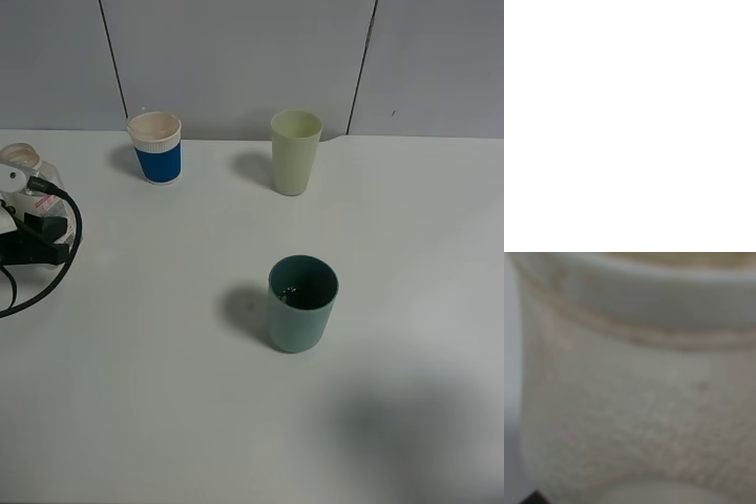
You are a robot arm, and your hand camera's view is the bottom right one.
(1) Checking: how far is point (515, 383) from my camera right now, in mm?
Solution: approximately 153 mm
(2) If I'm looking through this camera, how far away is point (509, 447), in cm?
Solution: approximately 13.1 cm
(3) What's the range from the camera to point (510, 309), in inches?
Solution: approximately 7.2 in
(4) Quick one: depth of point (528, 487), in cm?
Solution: approximately 12.3 cm
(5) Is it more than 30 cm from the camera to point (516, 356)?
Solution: no
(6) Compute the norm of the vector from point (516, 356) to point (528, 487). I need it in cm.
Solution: approximately 6.8 cm
